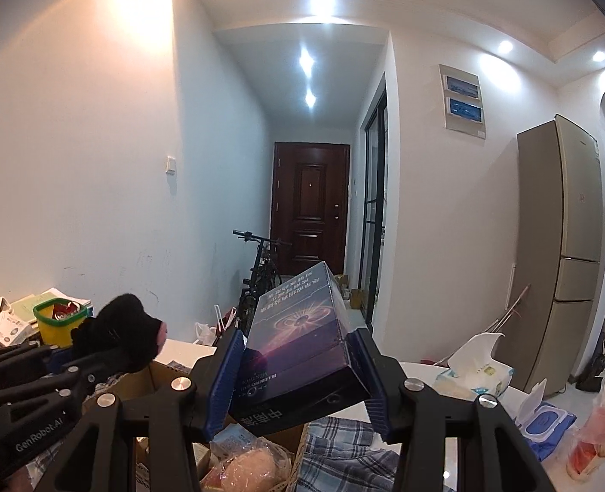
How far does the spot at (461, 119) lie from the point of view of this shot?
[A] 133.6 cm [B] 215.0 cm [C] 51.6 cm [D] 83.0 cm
A
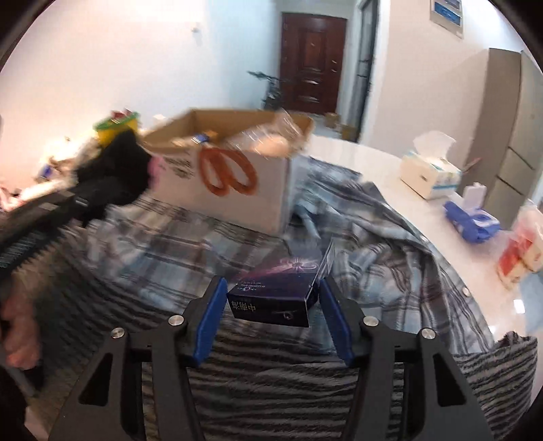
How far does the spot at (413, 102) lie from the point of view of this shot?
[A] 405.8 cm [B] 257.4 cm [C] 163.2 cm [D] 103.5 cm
D
